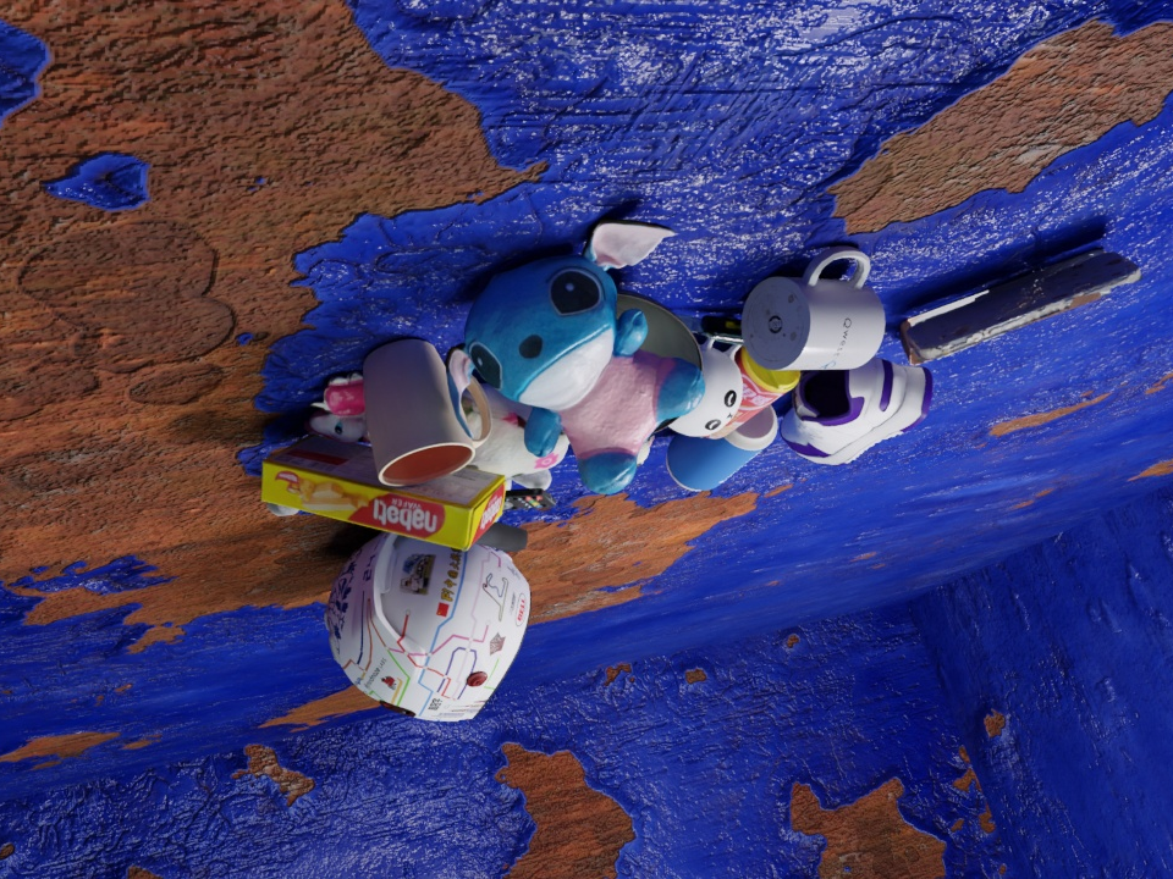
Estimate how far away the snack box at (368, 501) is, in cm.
100.0
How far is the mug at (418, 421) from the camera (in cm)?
94.2
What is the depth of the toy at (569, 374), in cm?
87.5
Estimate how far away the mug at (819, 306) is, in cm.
101.1
